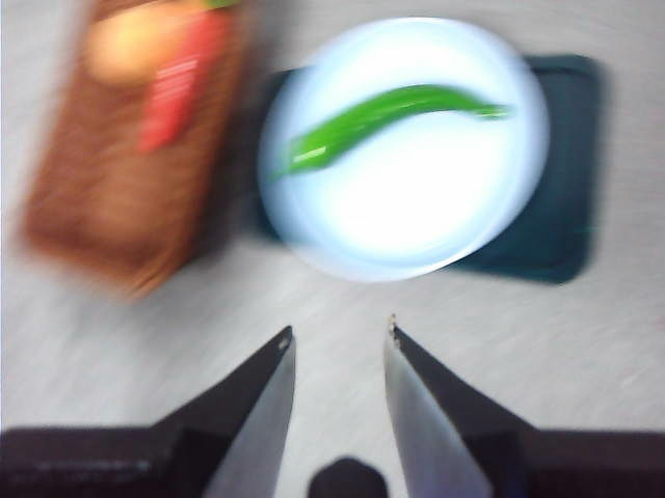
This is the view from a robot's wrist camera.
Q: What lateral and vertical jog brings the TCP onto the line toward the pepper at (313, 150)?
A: The lateral and vertical move bringing the gripper in line with the pepper at (313, 150) is 0.9 inches to the left and 0.4 inches up.
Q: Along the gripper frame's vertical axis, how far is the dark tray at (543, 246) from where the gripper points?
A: The TCP, moving up or down in the gripper's own frame to center on the dark tray at (543, 246), needs to go 1.6 inches down.
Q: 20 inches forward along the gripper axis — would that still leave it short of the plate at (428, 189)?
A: no
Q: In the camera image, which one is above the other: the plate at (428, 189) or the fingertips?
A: The plate at (428, 189) appears above the fingertips in the camera image.
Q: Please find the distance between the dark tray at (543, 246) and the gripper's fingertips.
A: The gap between the jaw tips and the dark tray is about 9.2 inches.
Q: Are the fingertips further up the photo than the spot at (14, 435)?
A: Yes.
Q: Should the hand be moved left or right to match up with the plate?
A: With respect to the fingers, the plate is located on the right.
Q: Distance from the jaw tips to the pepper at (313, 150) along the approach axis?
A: For the fingertips to be even with the pepper at (313, 150), the arm must advance 10.2 inches.
